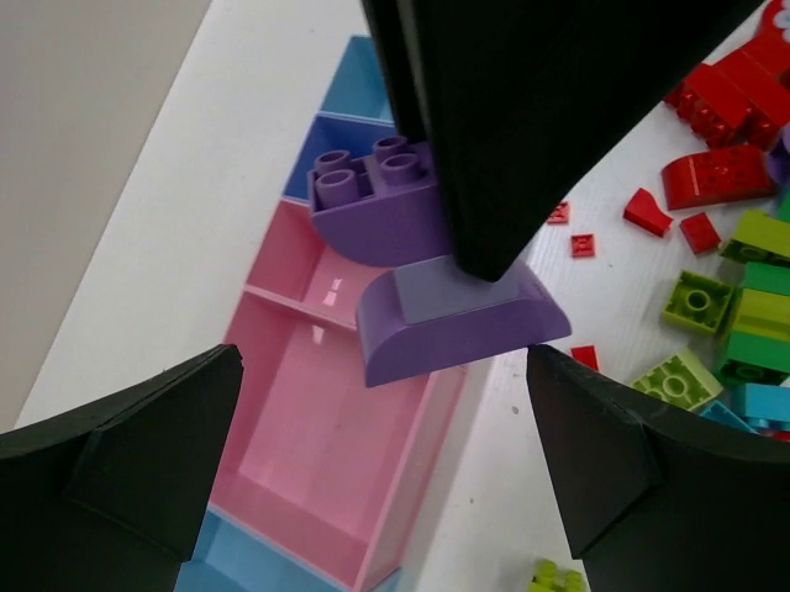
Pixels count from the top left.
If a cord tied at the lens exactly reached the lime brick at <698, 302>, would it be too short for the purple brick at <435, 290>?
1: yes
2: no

2

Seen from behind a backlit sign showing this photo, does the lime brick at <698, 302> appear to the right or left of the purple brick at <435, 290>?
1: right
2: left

2

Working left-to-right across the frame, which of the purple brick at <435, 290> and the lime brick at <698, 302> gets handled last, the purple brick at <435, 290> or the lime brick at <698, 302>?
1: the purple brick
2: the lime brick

2

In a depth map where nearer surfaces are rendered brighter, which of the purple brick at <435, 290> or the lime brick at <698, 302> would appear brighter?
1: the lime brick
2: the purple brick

2

